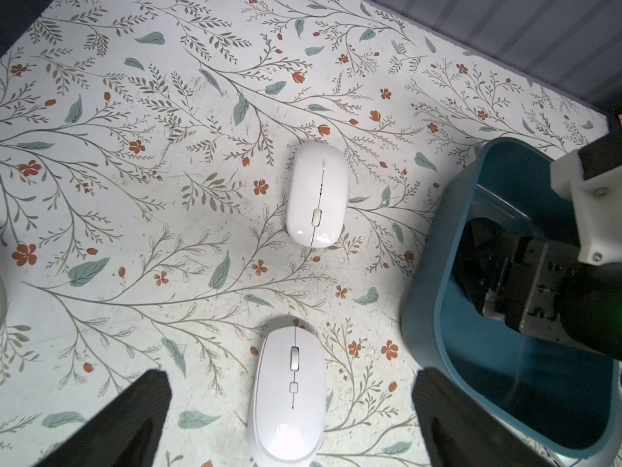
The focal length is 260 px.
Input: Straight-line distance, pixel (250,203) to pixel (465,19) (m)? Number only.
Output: 0.438
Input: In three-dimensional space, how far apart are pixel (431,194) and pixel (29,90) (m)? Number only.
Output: 0.436
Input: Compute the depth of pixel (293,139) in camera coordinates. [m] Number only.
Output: 0.296
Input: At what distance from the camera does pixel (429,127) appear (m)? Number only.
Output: 0.353
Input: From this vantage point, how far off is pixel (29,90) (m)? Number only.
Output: 0.232
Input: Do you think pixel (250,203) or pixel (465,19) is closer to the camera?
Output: pixel (250,203)
